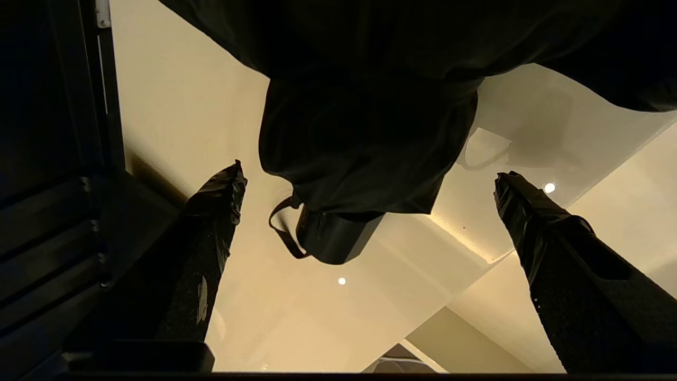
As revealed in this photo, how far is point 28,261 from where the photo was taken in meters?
0.28

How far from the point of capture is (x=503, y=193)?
12.3 centimetres

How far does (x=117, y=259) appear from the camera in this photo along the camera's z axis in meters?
0.34

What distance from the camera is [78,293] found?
0.35m
